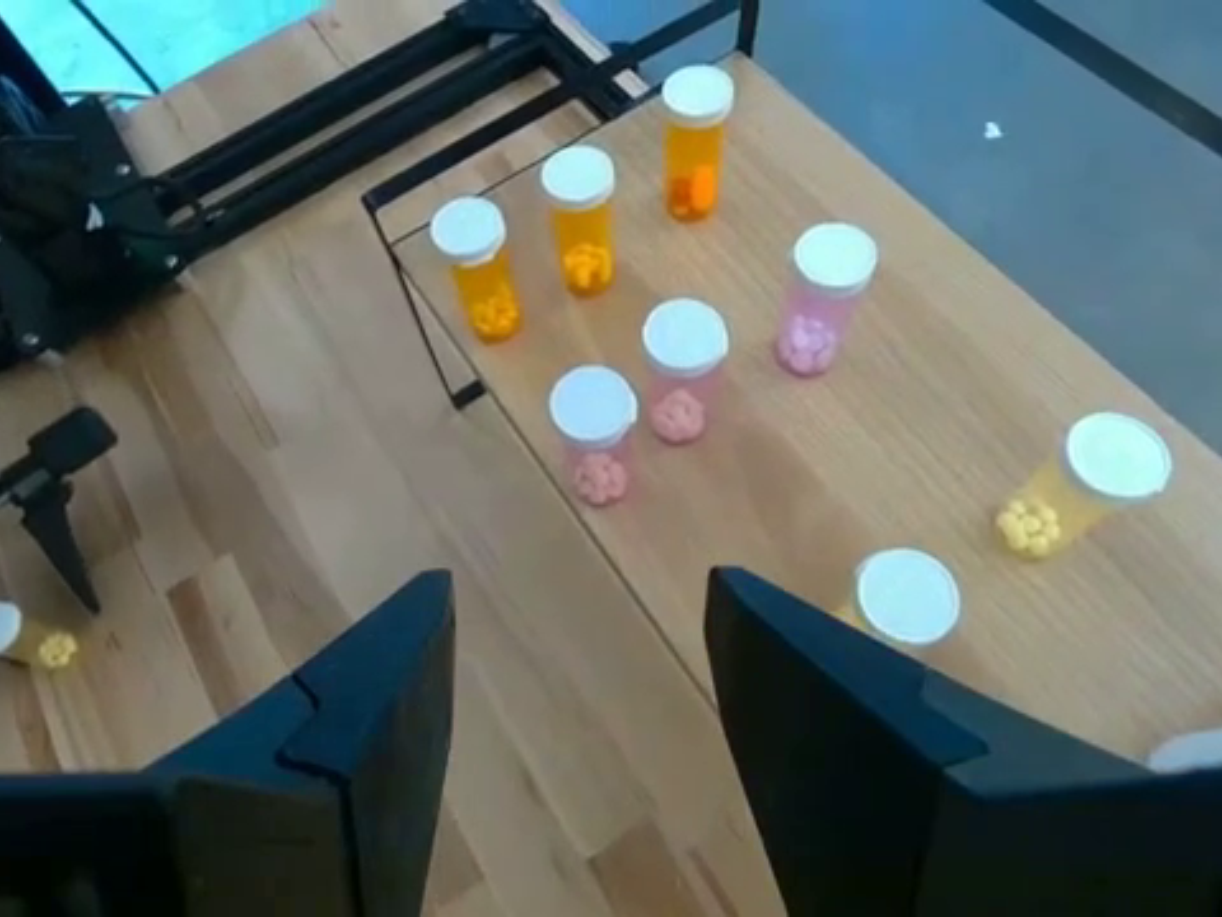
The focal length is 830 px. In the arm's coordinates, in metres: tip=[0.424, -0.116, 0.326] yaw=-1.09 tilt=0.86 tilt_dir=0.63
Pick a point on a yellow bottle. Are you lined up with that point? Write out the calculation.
Yellow bottle: pixel (581, 177)
Where the gripper would land if lowered straight down: (653, 816)
Error right in the image ≈ -0.006 m
Error up in the image ≈ 0.198 m
Image right, in the arm's axes = (cos(yaw), sin(yaw)) = (cos(-1.09), sin(-1.09)) = (0.462, -0.887)
Image up, in the arm's axes = (-sin(yaw), cos(yaw)) = (0.887, 0.462)
Move = error right · image right + error up · image up = -0.006 · (0.462, -0.887) + 0.198 · (0.887, 0.462) = (0.173, 0.097) m
Goal = tip + move = (0.424, -0.116) + (0.173, 0.097) = (0.597, -0.019) m
Length of the move = √(0.173² + 0.097²) = 0.198 m
Lined up (within 0.02 m)? 0.198 ≥ 0.02, so no
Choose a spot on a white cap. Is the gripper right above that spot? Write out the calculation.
White cap: pixel (591, 396)
Where the gripper would land if lowered straight down: (653, 816)
Error right in the image ≈ -0.007 m
Error up in the image ≈ 0.106 m
Image right, in the arm's axes = (cos(yaw), sin(yaw)) = (cos(-1.09), sin(-1.09)) = (0.462, -0.887)
Image up, in the arm's axes = (-sin(yaw), cos(yaw)) = (0.887, 0.462)
Move = error right · image right + error up · image up = -0.007 · (0.462, -0.887) + 0.106 · (0.887, 0.462) = (0.091, 0.055) m
Goal = tip + move = (0.424, -0.116) + (0.091, 0.055) = (0.515, -0.061) m
Length of the move = √(0.091² + 0.055²) = 0.106 m
Lined up (within 0.02 m)? 0.106 ≥ 0.02, so no
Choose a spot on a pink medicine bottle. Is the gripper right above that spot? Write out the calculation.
Pink medicine bottle: pixel (836, 250)
Where the gripper would land if lowered straight down: (653, 816)
Error right in the image ≈ 0.076 m
Error up in the image ≈ 0.153 m
Image right, in the arm's axes = (cos(yaw), sin(yaw)) = (cos(-1.09), sin(-1.09)) = (0.462, -0.887)
Image up, in the arm's axes = (-sin(yaw), cos(yaw)) = (0.887, 0.462)
Move = error right · image right + error up · image up = 0.076 · (0.462, -0.887) + 0.153 · (0.887, 0.462) = (0.171, 0.003) m
Goal = tip + move = (0.424, -0.116) + (0.171, 0.003) = (0.595, -0.113) m
Length of the move = √(0.171² + 0.003²) = 0.171 m
Lined up (within 0.02 m)? 0.171 ≥ 0.02, so no
